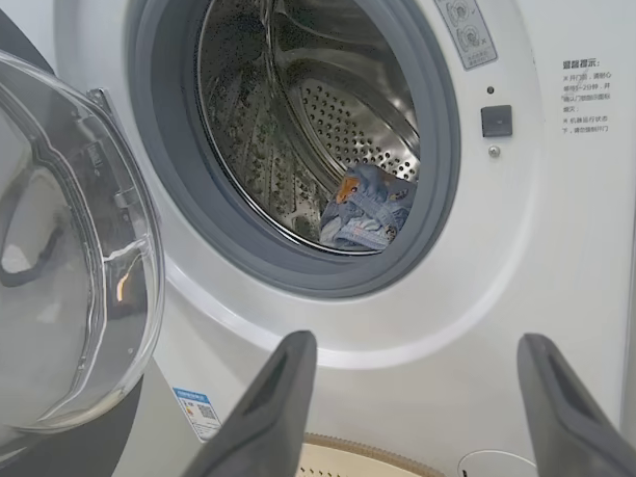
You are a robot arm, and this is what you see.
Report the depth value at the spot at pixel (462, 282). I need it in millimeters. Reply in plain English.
The range from the camera to the spot at pixel (462, 282) is 432 mm.

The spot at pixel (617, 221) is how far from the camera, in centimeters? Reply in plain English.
In this image, the depth of the spot at pixel (617, 221) is roughly 32.8 cm.

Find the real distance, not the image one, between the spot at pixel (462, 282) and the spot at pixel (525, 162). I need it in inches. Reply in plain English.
The straight-line distance between the spot at pixel (462, 282) and the spot at pixel (525, 162) is 4.7 in.

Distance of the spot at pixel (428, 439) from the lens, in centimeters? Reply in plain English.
The z-distance from the camera to the spot at pixel (428, 439) is 51.8 cm.

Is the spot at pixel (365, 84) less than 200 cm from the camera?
yep

